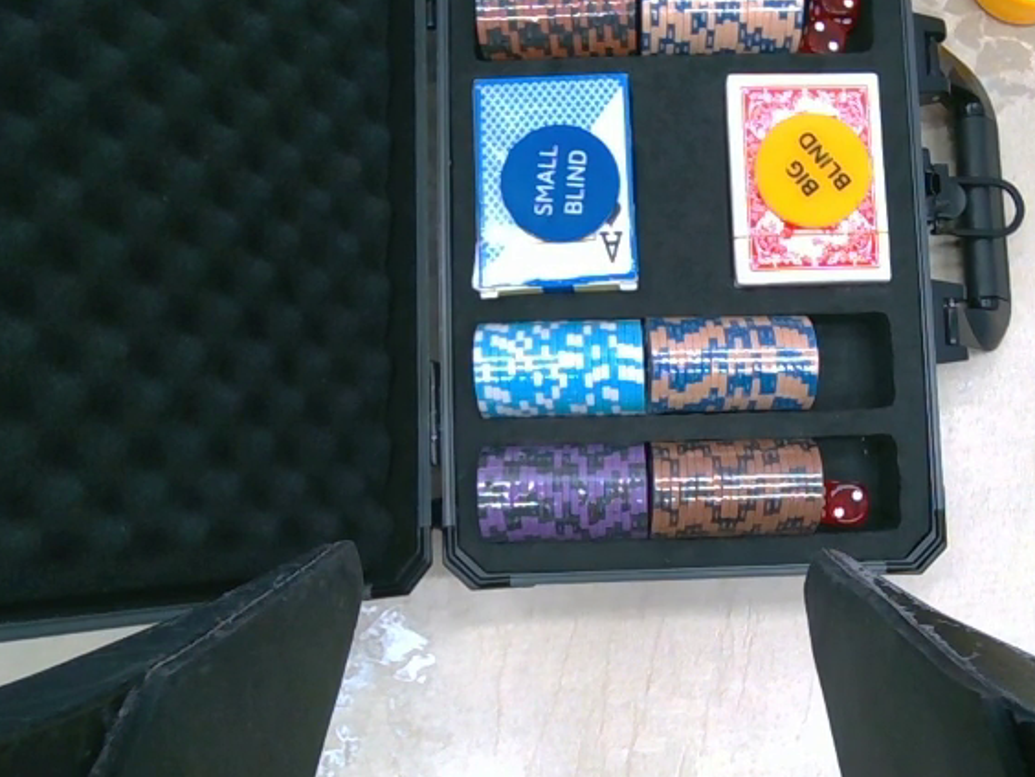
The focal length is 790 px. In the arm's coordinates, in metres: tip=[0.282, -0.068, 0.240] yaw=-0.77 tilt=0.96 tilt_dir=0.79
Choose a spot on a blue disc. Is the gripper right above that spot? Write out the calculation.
Blue disc: pixel (560, 166)
Spot straight below the gripper: (595, 542)
Gap right in the picture ≈ -0.015 m
Gap up in the picture ≈ 0.152 m
Picture right, in the arm's axes = (cos(yaw), sin(yaw)) = (cos(-0.77), sin(-0.77)) = (0.718, -0.696)
Picture up, in the arm's axes = (-sin(yaw), cos(yaw)) = (0.696, 0.718)
Move = gap right × picture right + gap up × picture up = -0.015 × (0.718, -0.696) + 0.152 × (0.696, 0.718) = (0.095, 0.120) m
New position = tip + move = (0.282, -0.068) + (0.095, 0.120) = (0.377, 0.052) m
Distance to move = √(0.095² + 0.120²) = 0.153 m
Lined up (within 0.02 m)? 0.153 ≥ 0.02, so no
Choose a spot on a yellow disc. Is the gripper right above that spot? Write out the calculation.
Yellow disc: pixel (813, 157)
Spot straight below the gripper: (595, 542)
Gap right in the picture ≈ 0.090 m
Gap up in the picture ≈ 0.160 m
Picture right, in the arm's axes = (cos(yaw), sin(yaw)) = (cos(-0.77), sin(-0.77)) = (0.718, -0.696)
Picture up, in the arm's axes = (-sin(yaw), cos(yaw)) = (0.696, 0.718)
Move = gap right × picture right + gap up × picture up = 0.090 × (0.718, -0.696) + 0.160 × (0.696, 0.718) = (0.176, 0.052) m
New position = tip + move = (0.282, -0.068) + (0.176, 0.052) = (0.458, -0.016) m
Distance to move = √(0.176² + 0.052²) = 0.184 m
Lined up (within 0.02 m)? 0.184 ≥ 0.02, so no
